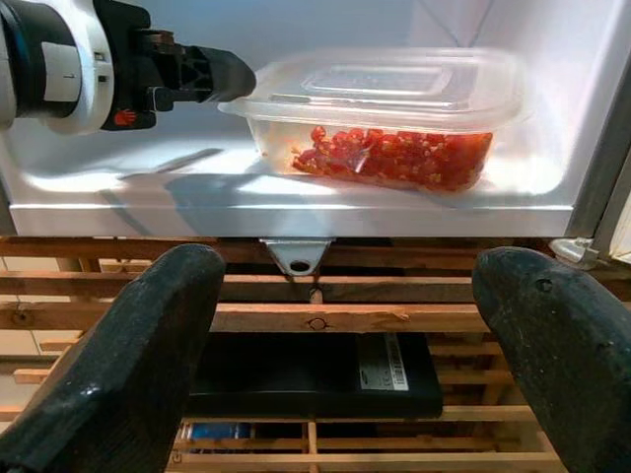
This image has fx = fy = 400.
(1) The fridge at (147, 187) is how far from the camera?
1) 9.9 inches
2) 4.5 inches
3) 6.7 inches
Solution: 1
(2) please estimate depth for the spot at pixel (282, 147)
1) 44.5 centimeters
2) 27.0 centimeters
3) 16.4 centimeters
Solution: 2
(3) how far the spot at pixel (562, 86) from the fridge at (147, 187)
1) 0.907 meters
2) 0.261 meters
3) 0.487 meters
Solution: 2
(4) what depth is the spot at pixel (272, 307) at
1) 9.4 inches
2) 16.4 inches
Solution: 1
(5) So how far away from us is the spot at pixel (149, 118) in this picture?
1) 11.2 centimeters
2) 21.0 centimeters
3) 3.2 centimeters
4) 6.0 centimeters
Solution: 2
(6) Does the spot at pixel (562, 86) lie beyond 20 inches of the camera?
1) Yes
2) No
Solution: 2
